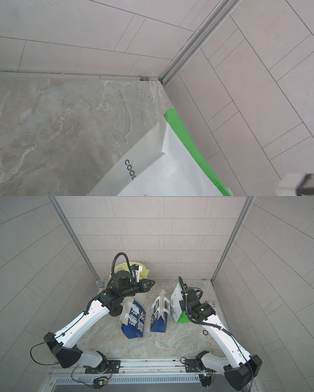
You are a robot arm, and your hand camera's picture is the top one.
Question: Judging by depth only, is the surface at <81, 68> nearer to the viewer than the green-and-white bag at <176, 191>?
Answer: no

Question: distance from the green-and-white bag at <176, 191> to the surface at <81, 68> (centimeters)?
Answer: Approximately 45.0 centimeters.

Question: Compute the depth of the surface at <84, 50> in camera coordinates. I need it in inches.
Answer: That's 24.3 inches.

